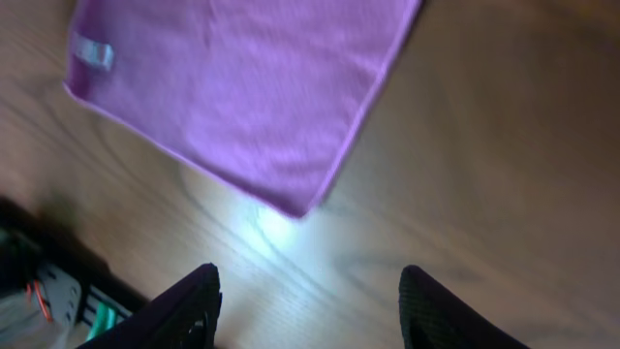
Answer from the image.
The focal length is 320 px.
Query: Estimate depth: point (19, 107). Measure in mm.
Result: approx. 373 millimeters
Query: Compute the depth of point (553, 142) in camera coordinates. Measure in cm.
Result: approx. 21 centimeters
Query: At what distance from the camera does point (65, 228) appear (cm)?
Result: approx. 38 centimeters
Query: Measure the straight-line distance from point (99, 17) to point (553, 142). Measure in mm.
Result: approx. 409 millimeters
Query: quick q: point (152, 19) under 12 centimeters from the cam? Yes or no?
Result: no
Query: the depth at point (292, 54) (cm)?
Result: approx. 25 centimeters
